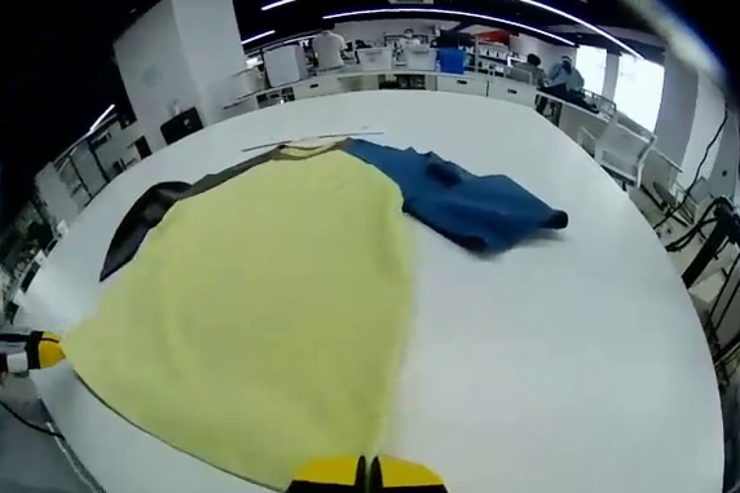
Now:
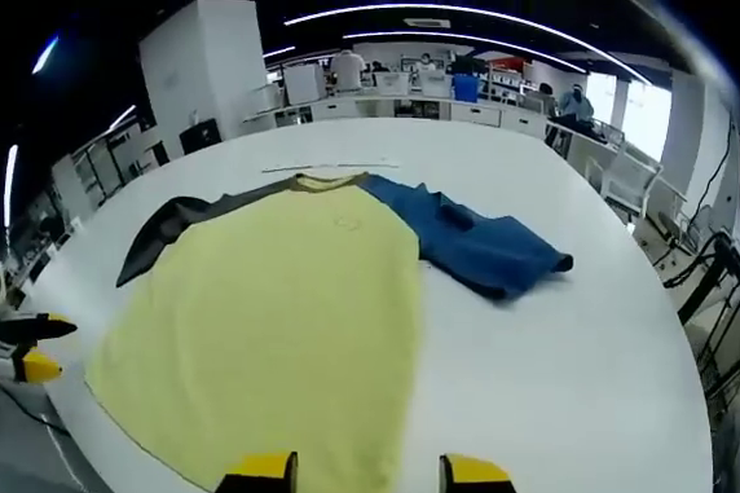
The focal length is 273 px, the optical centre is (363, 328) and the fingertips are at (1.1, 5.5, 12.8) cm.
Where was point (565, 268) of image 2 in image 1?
[560, 225]
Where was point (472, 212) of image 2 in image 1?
[461, 169]
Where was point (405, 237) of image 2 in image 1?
[392, 195]
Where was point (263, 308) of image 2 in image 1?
[245, 277]
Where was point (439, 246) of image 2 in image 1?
[427, 203]
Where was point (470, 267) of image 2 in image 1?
[460, 223]
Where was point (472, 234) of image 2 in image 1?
[461, 191]
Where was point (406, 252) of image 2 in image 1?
[394, 210]
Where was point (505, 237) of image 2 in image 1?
[495, 193]
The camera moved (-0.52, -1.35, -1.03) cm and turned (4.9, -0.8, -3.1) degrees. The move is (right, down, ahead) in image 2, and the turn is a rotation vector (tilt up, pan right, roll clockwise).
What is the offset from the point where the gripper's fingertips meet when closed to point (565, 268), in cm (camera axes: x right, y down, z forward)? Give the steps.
Same point in image 1: (560, 225)
Lens distortion: too large to triangulate
Estimated depth ≈ 21.6 cm
Right of the camera ≈ 20.6 cm
Down from the camera ≈ -6.1 cm
From the fingertips = (right, down, depth) - fingertips = (20.6, -6.1, 21.6) - (1.1, 5.5, 12.8) = (19.5, -11.6, 8.8) cm
Between the fingers? no
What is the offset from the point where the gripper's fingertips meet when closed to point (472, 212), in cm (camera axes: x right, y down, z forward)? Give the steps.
Same point in image 1: (461, 169)
Lens distortion: too large to triangulate
Estimated depth ≈ 27.7 cm
Right of the camera ≈ 12.7 cm
Down from the camera ≈ -13.4 cm
From the fingertips = (right, down, depth) - fingertips = (12.7, -13.4, 27.7) - (1.1, 5.5, 12.8) = (11.6, -18.9, 14.9) cm
Between the fingers? no
